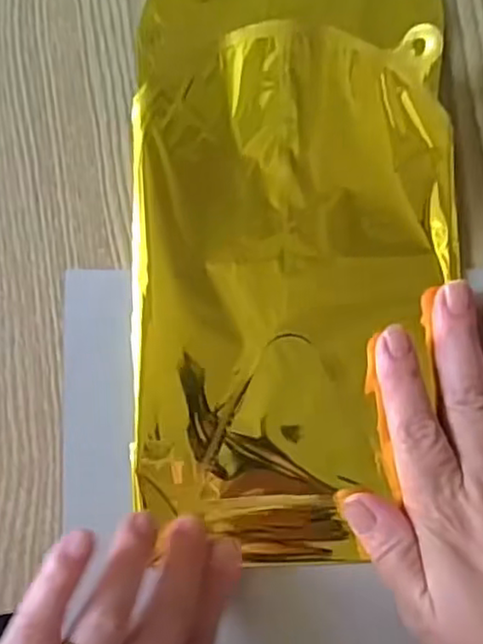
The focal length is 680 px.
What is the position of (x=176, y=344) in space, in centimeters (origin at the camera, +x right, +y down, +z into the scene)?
(-2.7, 1.1, 28.2)

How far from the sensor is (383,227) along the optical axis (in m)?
0.292

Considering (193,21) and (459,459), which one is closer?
(459,459)

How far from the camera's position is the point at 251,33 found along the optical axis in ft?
0.993

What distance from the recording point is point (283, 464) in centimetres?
28.3

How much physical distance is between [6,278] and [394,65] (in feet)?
0.595

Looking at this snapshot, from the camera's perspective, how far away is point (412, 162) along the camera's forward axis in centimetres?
29.4

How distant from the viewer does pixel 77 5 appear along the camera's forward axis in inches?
12.28

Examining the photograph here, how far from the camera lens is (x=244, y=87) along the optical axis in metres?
0.300

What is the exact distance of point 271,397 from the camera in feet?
0.931

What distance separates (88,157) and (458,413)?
18.7cm

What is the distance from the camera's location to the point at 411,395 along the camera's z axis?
27.1 centimetres

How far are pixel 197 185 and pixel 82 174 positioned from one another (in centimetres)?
5.1

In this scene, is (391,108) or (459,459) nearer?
(459,459)

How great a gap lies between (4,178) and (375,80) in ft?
0.522

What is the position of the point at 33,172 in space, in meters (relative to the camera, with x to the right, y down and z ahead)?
(-0.089, -0.062, 0.299)

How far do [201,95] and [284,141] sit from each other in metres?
0.039

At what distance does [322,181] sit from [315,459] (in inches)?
4.59

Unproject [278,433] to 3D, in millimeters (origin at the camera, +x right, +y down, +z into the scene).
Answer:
(16, 48, 283)

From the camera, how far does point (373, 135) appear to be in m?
0.294
